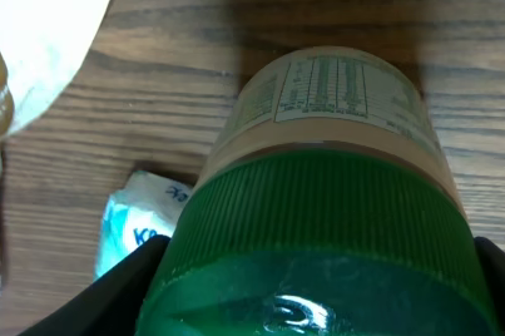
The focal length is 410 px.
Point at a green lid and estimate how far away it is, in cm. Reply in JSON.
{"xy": [320, 252], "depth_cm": 5.9}
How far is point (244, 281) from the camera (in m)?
0.06
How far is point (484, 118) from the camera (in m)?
0.14
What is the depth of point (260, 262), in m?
0.06
